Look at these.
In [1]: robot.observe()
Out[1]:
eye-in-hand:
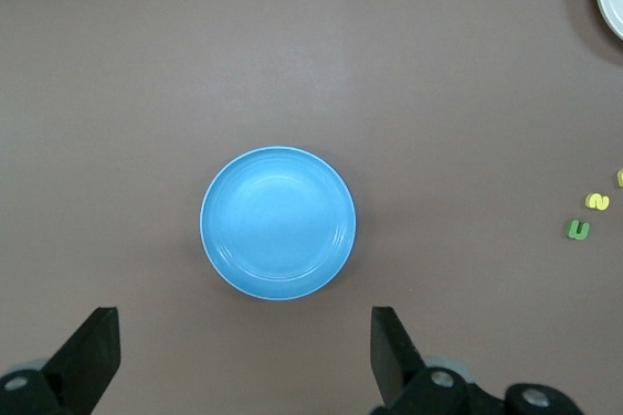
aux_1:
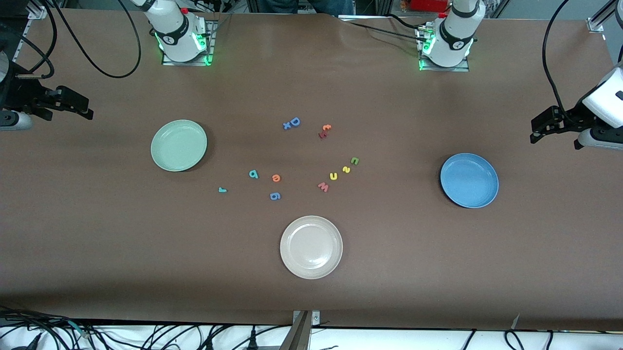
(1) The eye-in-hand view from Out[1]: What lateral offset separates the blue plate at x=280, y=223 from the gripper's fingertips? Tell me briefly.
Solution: Approximately 0.7 inches to the right.
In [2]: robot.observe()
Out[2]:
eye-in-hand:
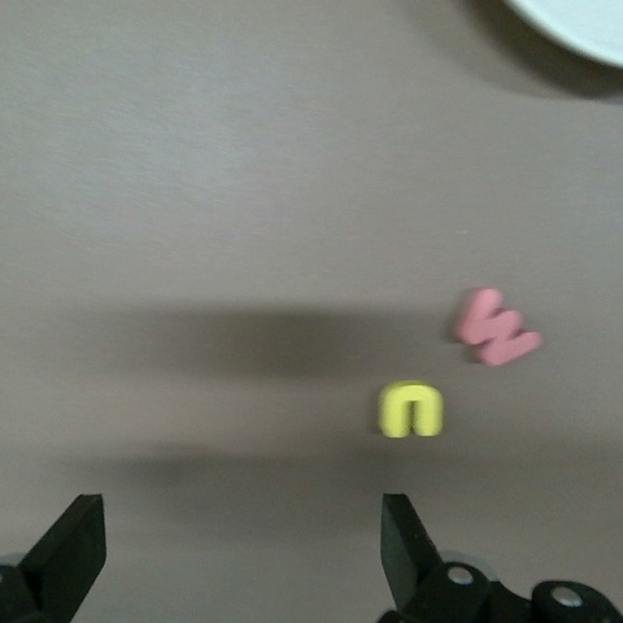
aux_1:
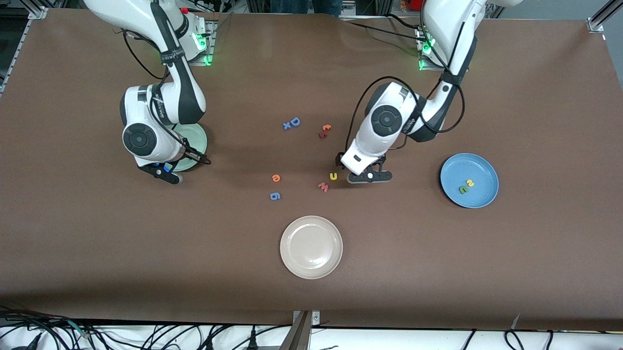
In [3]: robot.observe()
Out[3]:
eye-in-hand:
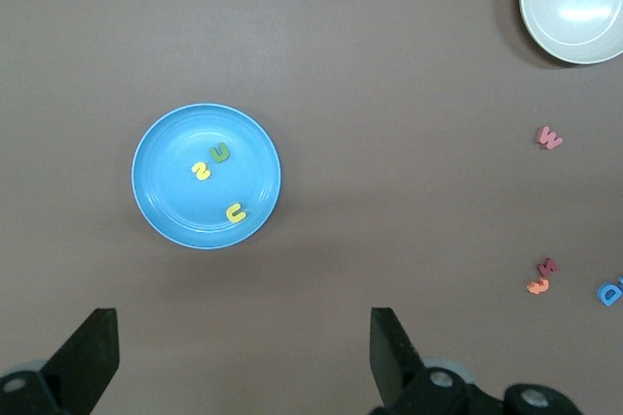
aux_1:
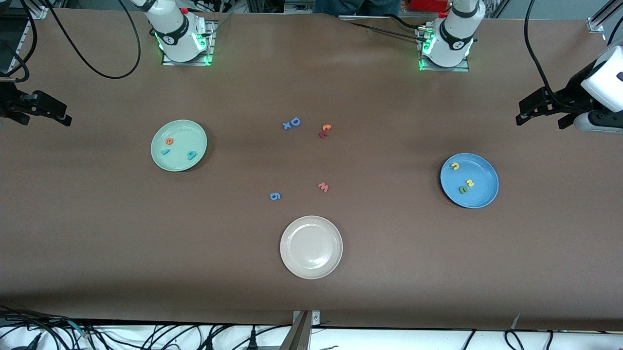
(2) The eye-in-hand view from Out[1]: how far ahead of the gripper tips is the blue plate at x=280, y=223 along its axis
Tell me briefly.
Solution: 15.4 inches in the pointing direction.
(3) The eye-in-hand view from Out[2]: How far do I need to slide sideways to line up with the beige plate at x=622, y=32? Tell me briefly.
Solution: Approximately 5.5 inches to the right.
